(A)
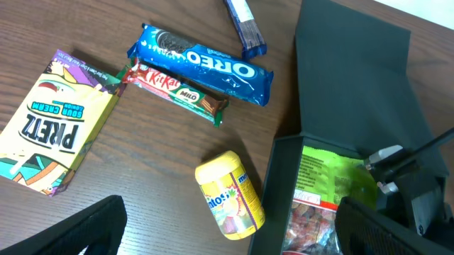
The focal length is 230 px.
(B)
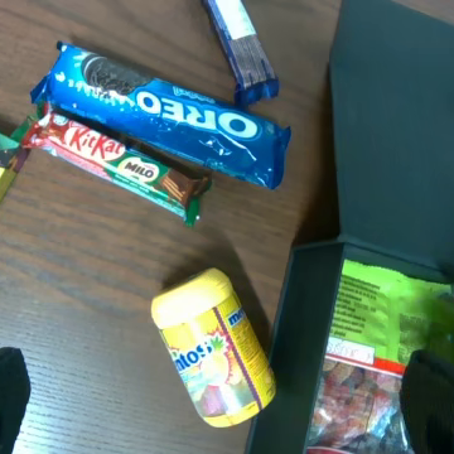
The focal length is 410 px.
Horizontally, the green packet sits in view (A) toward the right.
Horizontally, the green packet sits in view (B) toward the right.
